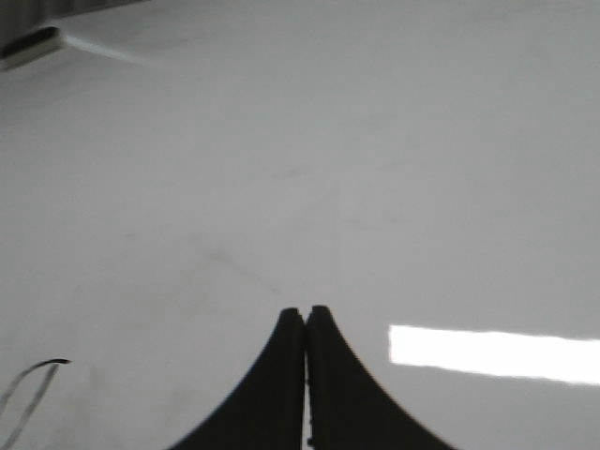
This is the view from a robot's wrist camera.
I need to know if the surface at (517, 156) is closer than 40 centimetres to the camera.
yes
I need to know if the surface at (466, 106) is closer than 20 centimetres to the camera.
no
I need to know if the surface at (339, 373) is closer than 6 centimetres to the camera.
no
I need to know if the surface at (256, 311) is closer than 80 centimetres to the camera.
yes
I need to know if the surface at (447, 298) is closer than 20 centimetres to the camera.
no
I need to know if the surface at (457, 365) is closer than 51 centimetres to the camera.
yes
